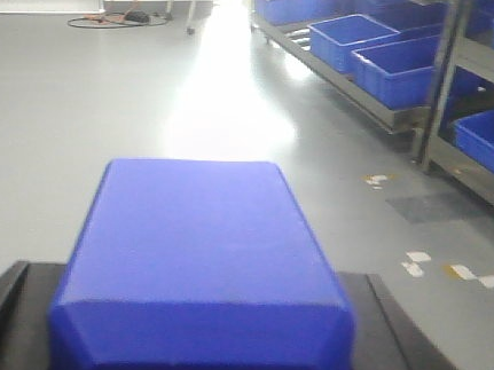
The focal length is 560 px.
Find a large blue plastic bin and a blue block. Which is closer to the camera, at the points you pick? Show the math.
Large blue plastic bin: pixel (300, 1), depth ≈ 343.6 cm
Blue block: pixel (201, 311), depth ≈ 7.7 cm
Compare the depths: 7.7 < 343.6
Closer to the camera: blue block
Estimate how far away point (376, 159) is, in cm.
236.8
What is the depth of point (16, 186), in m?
2.085
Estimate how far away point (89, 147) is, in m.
2.381
